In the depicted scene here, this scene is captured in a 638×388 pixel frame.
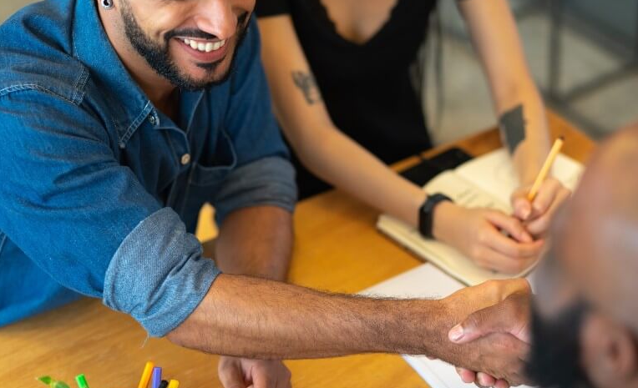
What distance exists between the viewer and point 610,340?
74cm

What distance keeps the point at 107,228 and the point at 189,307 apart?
138mm

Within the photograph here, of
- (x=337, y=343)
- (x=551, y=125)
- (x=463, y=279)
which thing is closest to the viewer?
(x=337, y=343)

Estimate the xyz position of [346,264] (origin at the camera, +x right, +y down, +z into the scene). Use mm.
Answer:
(44, 110, 1543)

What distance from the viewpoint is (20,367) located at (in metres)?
1.40

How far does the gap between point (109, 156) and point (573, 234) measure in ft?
2.28

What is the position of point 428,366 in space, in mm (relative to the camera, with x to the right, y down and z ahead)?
(149, 234, 1340)

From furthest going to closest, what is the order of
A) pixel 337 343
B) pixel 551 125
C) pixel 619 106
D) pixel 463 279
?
pixel 619 106
pixel 551 125
pixel 463 279
pixel 337 343

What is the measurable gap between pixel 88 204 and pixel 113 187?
0.12 ft

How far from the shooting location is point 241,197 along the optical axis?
1.60m

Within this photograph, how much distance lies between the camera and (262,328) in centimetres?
124

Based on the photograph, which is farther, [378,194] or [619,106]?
[619,106]

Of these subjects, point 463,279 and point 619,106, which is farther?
point 619,106

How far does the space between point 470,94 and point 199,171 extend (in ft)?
6.62

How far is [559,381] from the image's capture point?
82cm

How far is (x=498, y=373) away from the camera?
124 centimetres

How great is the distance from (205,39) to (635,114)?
2.29 m

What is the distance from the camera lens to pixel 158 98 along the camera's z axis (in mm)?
1463

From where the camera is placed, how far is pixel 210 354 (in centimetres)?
130

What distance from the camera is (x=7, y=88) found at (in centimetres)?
122

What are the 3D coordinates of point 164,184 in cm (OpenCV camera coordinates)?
(-23, -1, 151)

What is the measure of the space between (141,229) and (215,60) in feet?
0.86

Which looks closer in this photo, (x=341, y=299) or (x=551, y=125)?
(x=341, y=299)
